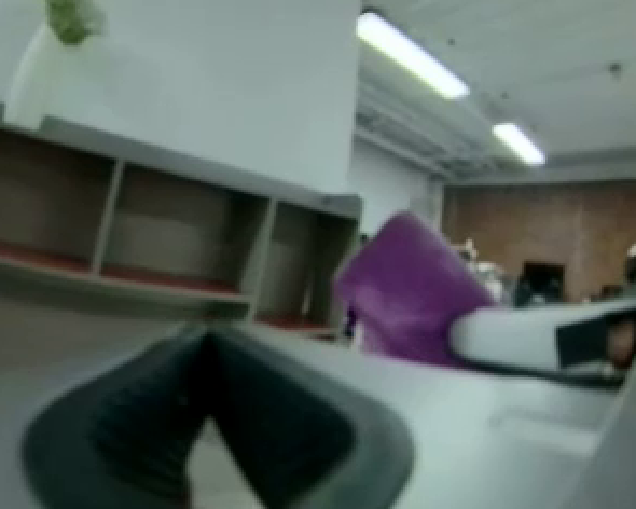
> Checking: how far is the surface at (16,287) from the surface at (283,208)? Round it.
0.63 m
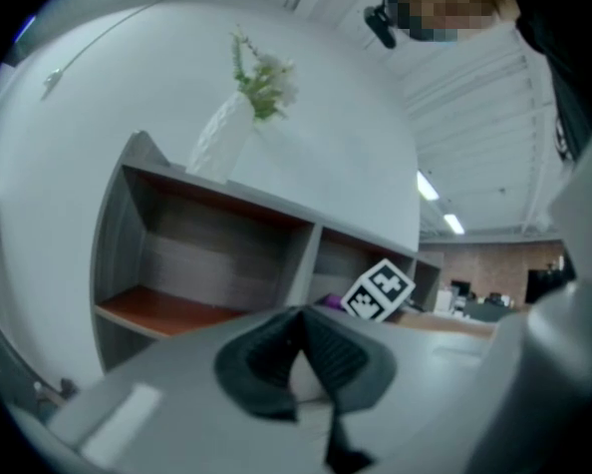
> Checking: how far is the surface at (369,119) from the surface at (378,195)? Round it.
0.36 m
